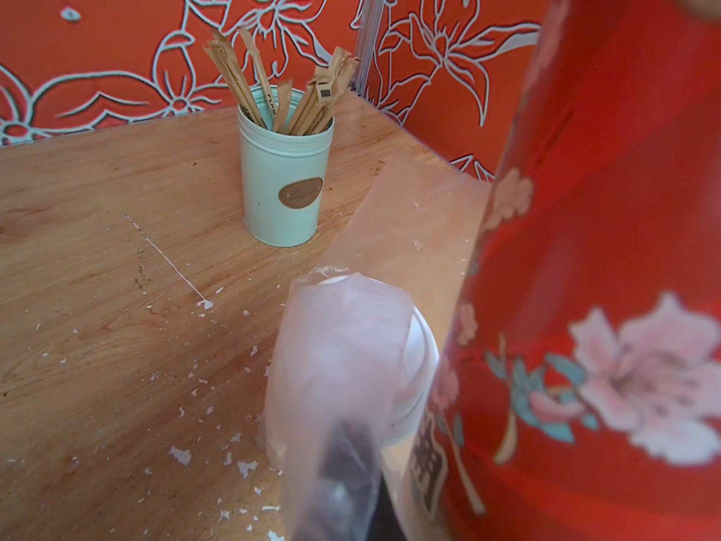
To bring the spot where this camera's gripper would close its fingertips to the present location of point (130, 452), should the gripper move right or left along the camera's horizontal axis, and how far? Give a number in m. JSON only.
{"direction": "left", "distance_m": 0.188}

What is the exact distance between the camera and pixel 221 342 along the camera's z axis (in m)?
0.32

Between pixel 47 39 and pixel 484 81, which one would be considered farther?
pixel 484 81

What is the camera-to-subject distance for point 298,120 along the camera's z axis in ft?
0.95

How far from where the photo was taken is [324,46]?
0.65 metres

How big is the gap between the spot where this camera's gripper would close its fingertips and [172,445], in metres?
0.25

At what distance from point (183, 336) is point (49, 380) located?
10.9 centimetres

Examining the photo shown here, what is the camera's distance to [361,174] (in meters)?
0.56

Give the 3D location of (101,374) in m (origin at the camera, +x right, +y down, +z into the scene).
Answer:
(-0.242, 0.091, 0.274)

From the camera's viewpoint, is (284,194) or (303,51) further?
(303,51)

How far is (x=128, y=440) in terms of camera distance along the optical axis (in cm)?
25.3

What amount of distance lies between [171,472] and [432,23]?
0.79m

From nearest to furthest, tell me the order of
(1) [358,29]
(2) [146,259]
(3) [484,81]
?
(2) [146,259] → (3) [484,81] → (1) [358,29]

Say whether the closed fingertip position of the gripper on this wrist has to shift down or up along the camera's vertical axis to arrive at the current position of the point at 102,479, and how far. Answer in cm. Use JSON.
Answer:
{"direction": "down", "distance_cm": 10.7}

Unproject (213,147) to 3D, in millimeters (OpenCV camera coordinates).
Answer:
(-252, -197, 501)

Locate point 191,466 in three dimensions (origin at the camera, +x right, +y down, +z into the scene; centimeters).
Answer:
(-14.4, 15.5, 25.5)

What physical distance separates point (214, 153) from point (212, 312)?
11.38 inches

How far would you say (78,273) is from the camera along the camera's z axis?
32.0cm

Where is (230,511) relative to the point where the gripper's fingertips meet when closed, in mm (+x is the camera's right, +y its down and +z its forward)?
(-102, 134, 149)

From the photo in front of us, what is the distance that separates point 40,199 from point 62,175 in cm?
4.8

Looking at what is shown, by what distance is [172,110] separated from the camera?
0.52 metres

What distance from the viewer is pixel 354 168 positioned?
567 millimetres

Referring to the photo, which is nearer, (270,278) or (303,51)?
(270,278)

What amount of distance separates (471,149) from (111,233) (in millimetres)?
664

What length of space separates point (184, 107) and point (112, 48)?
0.12 meters

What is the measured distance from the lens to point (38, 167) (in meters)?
0.39

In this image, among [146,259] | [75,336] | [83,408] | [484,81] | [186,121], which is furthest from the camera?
[484,81]
